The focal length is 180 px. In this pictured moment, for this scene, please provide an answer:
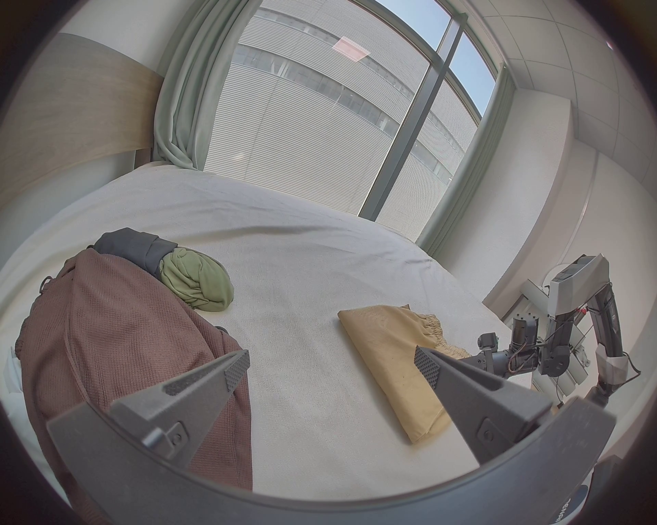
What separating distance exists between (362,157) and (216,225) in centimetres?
123.5

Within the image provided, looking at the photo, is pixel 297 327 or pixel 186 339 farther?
pixel 297 327

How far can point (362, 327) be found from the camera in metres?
0.29

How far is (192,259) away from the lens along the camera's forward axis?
23.5cm

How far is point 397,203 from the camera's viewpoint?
1.50m

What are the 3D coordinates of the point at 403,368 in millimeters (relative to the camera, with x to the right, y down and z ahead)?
(114, 160, 232)

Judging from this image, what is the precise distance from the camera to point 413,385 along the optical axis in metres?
0.21

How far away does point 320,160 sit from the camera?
1152 mm

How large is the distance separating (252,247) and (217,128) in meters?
0.97

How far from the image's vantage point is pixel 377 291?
0.48 meters

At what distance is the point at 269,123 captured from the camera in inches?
34.92

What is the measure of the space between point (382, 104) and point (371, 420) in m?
1.68

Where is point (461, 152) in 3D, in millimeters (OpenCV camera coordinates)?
(1362, -1135, 1369)

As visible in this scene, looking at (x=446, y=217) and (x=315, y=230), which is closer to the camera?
(x=315, y=230)

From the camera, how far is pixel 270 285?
13.08 inches

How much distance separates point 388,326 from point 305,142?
3.973ft

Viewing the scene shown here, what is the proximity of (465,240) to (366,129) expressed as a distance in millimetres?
1544

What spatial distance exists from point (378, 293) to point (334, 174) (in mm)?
1088

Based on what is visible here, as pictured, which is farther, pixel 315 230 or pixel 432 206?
pixel 432 206

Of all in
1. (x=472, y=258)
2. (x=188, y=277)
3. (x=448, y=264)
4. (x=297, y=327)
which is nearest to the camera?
(x=188, y=277)

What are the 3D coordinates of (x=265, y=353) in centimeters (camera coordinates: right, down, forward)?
(-8.6, 12.3, 21.9)

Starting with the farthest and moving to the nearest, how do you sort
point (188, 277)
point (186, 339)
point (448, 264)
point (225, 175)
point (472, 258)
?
1. point (448, 264)
2. point (472, 258)
3. point (225, 175)
4. point (188, 277)
5. point (186, 339)

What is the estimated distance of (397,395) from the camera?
0.20 m
